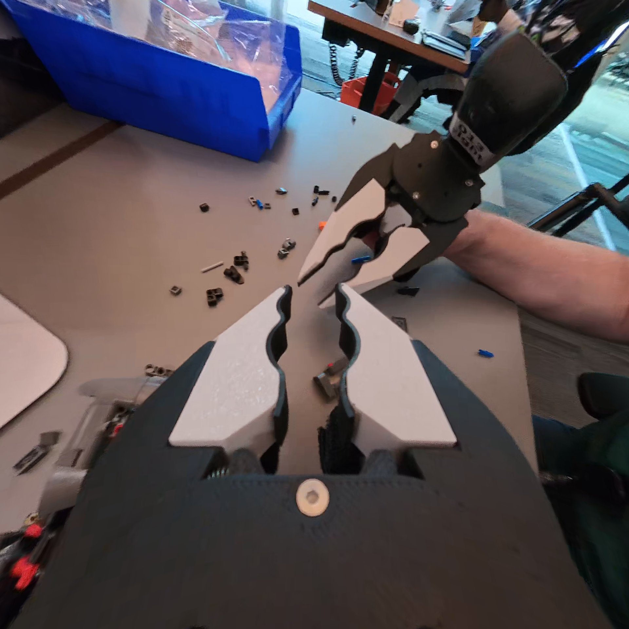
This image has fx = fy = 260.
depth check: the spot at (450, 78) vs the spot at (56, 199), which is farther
The spot at (450, 78) lies farther out.
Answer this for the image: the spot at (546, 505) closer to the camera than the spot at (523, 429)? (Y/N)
Y
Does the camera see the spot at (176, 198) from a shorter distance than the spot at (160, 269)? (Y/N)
N
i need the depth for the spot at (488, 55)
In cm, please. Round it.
Looks like 13 centimetres.
